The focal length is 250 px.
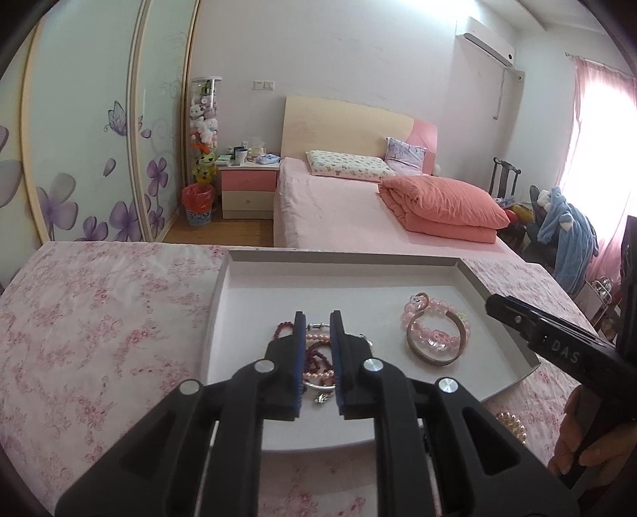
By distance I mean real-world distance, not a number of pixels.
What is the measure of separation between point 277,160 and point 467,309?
6.103 ft

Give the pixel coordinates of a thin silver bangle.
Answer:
(319,326)

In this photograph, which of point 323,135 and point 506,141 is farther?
point 506,141

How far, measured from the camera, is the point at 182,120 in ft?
5.195

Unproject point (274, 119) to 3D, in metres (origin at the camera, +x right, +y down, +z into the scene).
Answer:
(-0.367, -1.196, 1.824)

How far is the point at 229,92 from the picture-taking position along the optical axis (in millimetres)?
1603

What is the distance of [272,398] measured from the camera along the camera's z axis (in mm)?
65

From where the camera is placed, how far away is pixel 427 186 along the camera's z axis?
114.7 centimetres

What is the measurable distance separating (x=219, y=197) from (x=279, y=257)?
1889 mm

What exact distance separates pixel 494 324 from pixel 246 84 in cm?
220.9

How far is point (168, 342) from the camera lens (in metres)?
0.189

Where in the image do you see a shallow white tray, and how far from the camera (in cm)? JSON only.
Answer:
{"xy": [223, 286], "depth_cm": 23.8}

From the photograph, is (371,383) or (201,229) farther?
(201,229)

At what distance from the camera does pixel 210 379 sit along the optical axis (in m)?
0.155

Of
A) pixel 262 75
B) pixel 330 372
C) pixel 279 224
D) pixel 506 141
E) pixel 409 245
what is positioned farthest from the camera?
pixel 506 141

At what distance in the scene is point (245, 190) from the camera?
1.791m

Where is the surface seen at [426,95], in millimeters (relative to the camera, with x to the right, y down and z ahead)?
(1064, -1606, 1826)

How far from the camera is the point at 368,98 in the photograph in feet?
5.965

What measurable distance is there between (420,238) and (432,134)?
5.155ft
